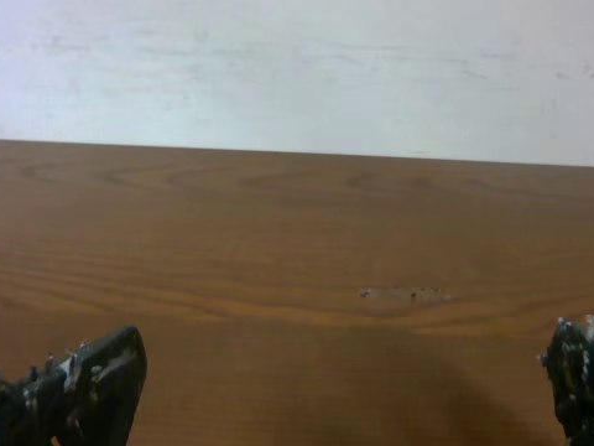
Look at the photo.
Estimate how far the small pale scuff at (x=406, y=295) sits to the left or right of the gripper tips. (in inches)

Right by 2.3 inches.

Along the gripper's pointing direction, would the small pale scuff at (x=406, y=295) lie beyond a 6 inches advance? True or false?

True.

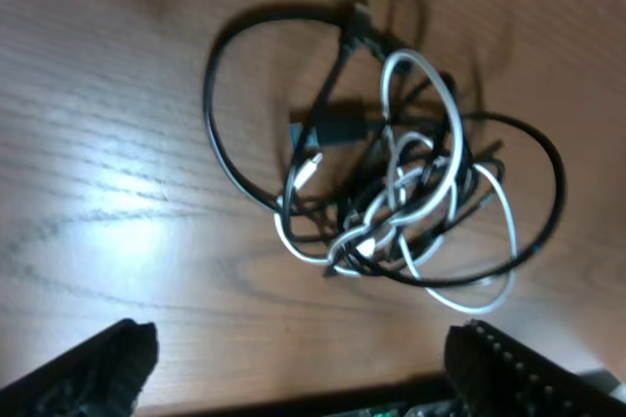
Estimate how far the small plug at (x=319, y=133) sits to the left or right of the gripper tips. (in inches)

Right by 0.3 inches.

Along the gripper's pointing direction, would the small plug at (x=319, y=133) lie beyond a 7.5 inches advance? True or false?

False.

